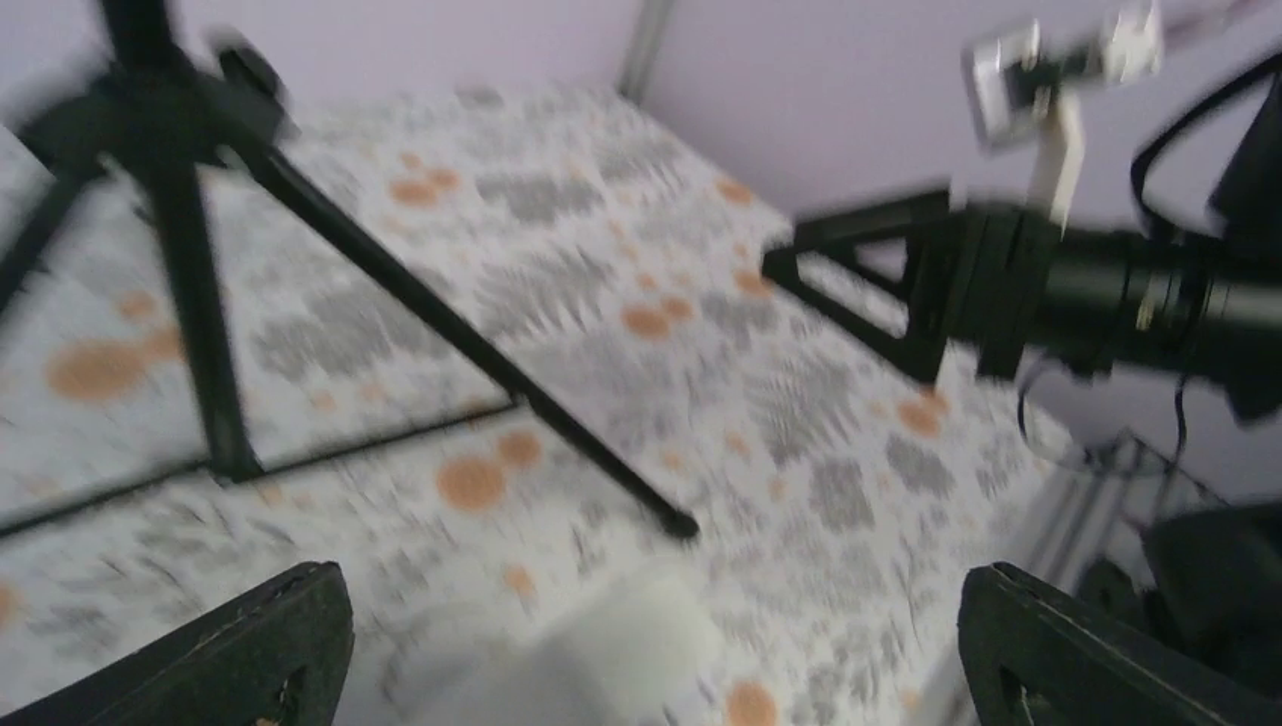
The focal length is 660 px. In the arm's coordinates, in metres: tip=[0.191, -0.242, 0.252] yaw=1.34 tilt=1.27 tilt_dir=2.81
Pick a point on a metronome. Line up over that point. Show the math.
Metronome: pixel (605, 672)
Spot straight below the gripper: below the image
Gap right in the image ≈ 0.052 m
Gap up in the image ≈ 0.090 m
Image right, in the arm's axes = (cos(yaw), sin(yaw)) = (cos(1.34), sin(1.34)) = (0.229, 0.973)
Image up, in the arm's axes = (-sin(yaw), cos(yaw)) = (-0.973, 0.229)
Move = gap right * image right + gap up * image up = 0.052 * (0.229, 0.973) + 0.090 * (-0.973, 0.229) = (-0.076, 0.071) m
Goal = tip + move = (0.191, -0.242) + (-0.076, 0.071) = (0.115, -0.171) m
Distance to move = sqrt((-0.076)^2 + 0.071^2) = 0.104 m
Lined up to begin with (within 0.02 m)? 0.104 >= 0.02, so no
